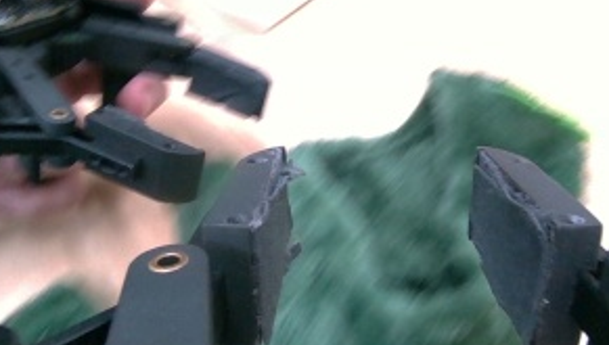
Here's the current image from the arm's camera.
Input: Given the spot at (x=536, y=335) and the spot at (x=448, y=224), return the one farther from the camera.
Output: the spot at (x=448, y=224)
Input: Find the depth of the spot at (x=3, y=239). I need it in millimeters. Roughly is fine.
Output: roughly 286mm
Input: ok so the spot at (x=49, y=155) and the spot at (x=453, y=1), which one is further away from the camera in this shot
Output: the spot at (x=453, y=1)
Input: Are the camera and the spot at (x=457, y=251) separated by more than 400mm? Write 1 for yes and 0 for no.
Output: 0
Input: Report the depth value at the spot at (x=314, y=210). I need it in millimeters. Roughly is fine.
Output: roughly 213mm
